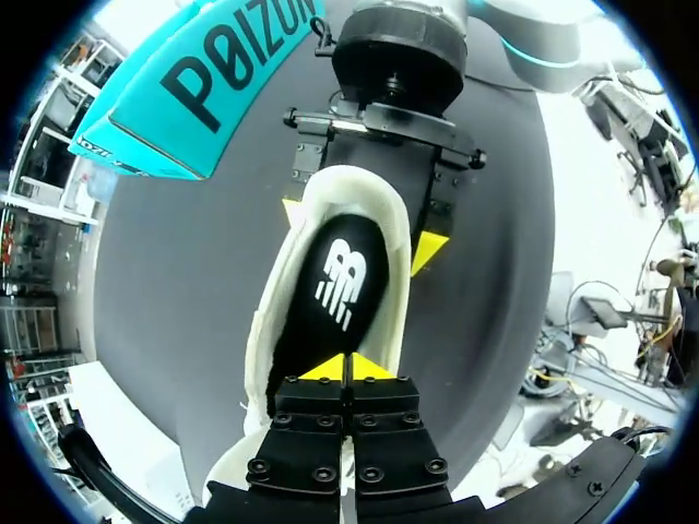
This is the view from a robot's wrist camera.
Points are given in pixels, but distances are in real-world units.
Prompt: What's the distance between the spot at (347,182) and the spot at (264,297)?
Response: 70 millimeters

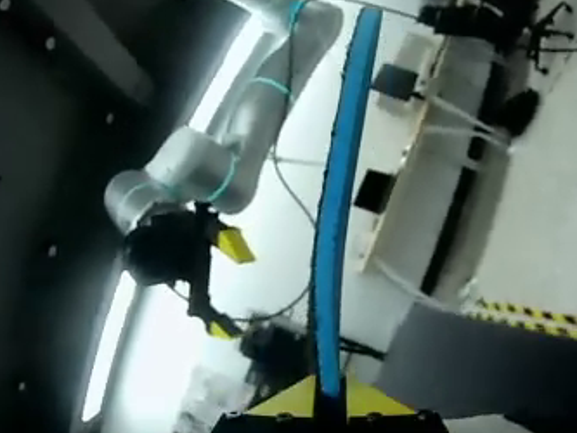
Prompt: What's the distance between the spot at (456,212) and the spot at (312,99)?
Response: 1692 millimeters

